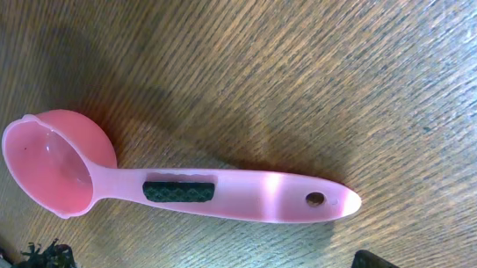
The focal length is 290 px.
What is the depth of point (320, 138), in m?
0.10
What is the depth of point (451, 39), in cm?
7.2
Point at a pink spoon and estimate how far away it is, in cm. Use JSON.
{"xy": [58, 150], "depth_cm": 13.3}
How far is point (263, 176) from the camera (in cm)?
9.8
